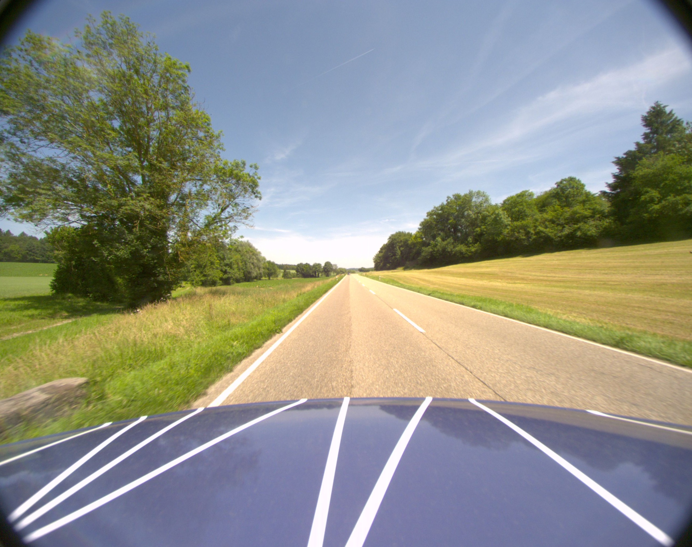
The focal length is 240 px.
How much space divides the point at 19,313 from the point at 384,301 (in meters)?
24.7

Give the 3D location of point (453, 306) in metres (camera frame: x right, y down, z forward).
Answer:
(5.55, 1.57, 12.65)

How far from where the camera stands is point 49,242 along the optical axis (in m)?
25.8

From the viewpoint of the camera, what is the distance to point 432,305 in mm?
12956

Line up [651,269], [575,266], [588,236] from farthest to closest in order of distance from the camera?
[588,236]
[575,266]
[651,269]

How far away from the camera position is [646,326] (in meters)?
9.48

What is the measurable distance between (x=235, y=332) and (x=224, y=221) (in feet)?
71.0

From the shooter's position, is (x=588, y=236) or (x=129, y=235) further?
(x=588, y=236)

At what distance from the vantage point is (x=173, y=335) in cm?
812

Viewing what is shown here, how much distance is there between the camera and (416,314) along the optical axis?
1001 centimetres

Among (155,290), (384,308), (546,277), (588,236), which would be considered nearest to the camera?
(384,308)

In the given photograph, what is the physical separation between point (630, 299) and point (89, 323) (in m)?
30.6

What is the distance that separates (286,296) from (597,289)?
78.2 feet

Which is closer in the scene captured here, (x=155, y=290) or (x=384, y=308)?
(x=384, y=308)

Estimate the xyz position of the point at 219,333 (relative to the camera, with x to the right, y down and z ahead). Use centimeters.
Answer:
(-495, 222, 941)

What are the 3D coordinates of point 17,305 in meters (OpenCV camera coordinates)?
(-26.50, 2.36, 19.54)

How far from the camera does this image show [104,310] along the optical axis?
20407 millimetres

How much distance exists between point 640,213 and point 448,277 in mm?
34697

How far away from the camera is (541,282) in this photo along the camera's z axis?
81.8ft

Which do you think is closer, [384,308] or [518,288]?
[384,308]

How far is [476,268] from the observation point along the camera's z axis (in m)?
48.1

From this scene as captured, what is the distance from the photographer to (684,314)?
10364mm

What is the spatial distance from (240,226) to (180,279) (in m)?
12.3
